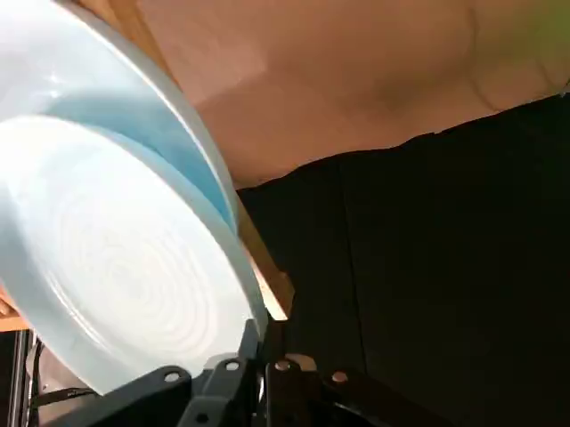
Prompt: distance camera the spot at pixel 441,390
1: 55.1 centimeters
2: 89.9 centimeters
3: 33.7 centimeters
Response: 1: 55.1 centimeters

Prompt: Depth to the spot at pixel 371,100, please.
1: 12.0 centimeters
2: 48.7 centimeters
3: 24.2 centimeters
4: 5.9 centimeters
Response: 2: 48.7 centimeters

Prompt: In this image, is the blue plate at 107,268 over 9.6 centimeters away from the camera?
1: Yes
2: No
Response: 1: Yes

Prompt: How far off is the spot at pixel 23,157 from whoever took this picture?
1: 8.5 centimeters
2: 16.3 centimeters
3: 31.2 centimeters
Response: 2: 16.3 centimeters

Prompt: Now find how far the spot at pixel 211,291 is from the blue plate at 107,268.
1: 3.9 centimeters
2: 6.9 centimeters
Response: 2: 6.9 centimeters

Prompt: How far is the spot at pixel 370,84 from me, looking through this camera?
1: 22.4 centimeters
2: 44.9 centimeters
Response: 2: 44.9 centimeters

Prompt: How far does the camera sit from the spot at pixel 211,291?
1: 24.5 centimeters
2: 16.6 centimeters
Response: 2: 16.6 centimeters

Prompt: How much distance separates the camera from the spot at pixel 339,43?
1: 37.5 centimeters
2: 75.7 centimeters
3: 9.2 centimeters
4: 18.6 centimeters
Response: 1: 37.5 centimeters

